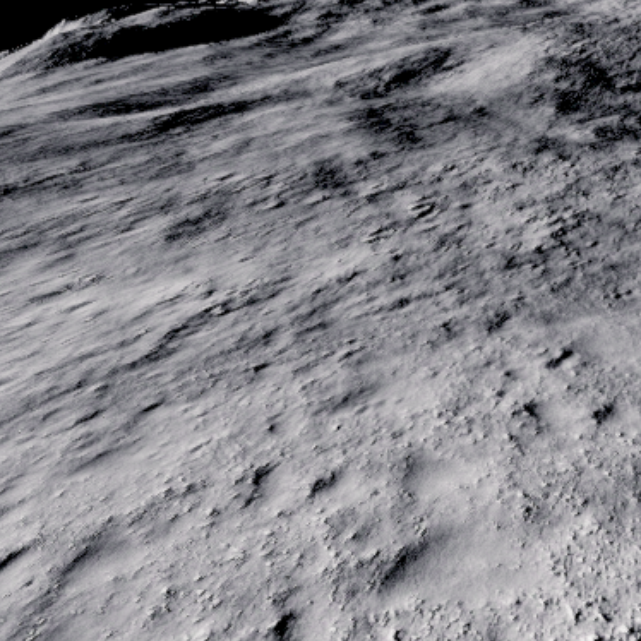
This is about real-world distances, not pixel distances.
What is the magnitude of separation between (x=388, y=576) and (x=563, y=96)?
42.8 metres

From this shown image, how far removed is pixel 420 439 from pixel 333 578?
9.11 feet

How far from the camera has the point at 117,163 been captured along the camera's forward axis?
140 feet

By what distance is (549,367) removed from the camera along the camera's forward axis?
9127mm

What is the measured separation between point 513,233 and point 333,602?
1509 cm

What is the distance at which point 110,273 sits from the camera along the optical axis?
21768mm

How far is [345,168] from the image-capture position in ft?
101

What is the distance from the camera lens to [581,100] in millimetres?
38374

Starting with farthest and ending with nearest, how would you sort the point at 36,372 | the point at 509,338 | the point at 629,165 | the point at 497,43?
the point at 497,43
the point at 629,165
the point at 36,372
the point at 509,338

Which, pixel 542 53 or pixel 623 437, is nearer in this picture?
pixel 623 437

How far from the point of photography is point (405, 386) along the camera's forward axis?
9486mm

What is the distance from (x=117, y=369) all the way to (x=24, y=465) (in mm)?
3790

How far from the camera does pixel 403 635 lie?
455 cm

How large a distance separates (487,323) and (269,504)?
6.78m

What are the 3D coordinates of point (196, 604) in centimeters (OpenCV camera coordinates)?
(-126, 294, 557)

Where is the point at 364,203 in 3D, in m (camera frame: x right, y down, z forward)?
(2.06, -4.96, 24.60)

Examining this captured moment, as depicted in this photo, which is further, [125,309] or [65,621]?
[125,309]

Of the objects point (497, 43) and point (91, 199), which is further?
point (497, 43)

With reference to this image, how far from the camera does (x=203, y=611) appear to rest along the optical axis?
5450mm

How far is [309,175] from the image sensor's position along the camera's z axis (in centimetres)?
3095

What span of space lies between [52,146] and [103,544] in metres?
51.6

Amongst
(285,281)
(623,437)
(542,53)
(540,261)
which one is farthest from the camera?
(542,53)

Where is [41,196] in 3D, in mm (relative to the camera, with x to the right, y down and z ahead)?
(-16504, -7190, 37394)
